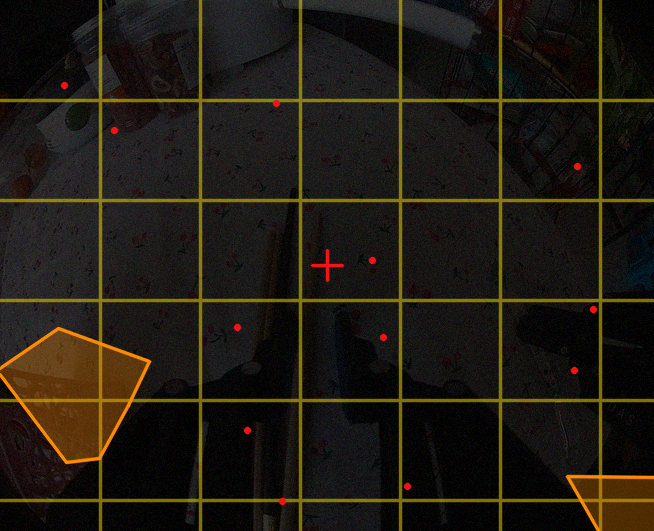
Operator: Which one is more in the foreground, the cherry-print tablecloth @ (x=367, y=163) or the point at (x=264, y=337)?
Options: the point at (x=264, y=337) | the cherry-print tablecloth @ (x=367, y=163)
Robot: the point at (x=264, y=337)
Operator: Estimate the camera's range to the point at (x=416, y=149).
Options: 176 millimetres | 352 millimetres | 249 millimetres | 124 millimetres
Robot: 176 millimetres
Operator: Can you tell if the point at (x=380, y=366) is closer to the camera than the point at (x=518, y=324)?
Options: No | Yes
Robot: Yes
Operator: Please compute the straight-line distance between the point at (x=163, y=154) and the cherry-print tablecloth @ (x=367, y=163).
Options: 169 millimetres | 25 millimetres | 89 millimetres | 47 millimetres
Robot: 169 millimetres
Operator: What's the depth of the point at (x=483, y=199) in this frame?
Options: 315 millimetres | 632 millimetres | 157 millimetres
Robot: 157 millimetres
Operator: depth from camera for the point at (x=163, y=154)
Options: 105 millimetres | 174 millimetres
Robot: 174 millimetres
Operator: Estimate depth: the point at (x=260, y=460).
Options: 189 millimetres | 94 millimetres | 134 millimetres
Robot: 94 millimetres
